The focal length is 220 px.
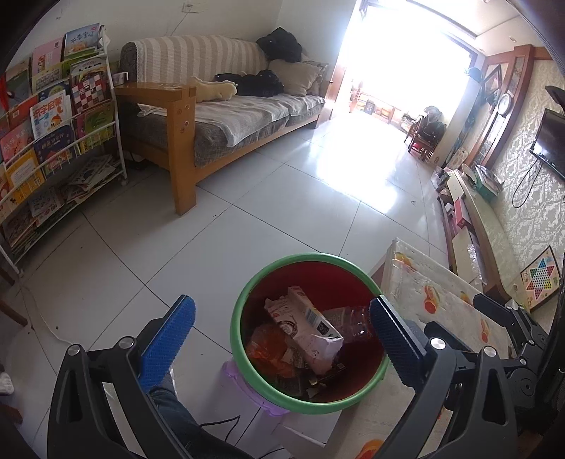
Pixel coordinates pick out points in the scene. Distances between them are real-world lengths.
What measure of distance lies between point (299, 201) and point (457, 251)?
3.680 feet

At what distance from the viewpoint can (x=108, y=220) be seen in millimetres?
828

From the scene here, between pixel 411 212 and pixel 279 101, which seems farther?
pixel 411 212

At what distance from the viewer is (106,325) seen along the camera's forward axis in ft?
1.786

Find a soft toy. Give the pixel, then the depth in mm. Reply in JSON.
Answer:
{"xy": [212, 89], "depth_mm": 1054}

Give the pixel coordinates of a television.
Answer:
[550, 141]

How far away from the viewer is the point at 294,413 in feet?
1.733

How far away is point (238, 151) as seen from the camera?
3.641ft

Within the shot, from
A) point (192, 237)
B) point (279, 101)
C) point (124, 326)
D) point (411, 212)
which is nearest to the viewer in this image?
point (124, 326)

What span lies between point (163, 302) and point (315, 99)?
2005mm

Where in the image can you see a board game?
[539, 279]

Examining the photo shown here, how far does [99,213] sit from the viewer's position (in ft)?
2.758

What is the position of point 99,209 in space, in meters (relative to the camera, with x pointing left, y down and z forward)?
(0.987, -0.150, 0.853)

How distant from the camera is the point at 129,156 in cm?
105.8

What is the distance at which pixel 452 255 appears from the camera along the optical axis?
1182mm

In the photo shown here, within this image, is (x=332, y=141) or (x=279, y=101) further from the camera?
(x=332, y=141)

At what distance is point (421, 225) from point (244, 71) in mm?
1880

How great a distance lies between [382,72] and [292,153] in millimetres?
3557

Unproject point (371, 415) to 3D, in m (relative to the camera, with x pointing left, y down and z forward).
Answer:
(-0.130, 0.259, 0.218)

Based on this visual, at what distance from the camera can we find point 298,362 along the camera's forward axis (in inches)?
12.14

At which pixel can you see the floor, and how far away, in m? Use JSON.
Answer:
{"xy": [283, 211], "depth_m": 1.139}

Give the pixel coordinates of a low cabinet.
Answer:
(473, 208)

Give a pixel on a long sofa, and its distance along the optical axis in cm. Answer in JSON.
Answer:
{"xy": [225, 116], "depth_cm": 91.9}
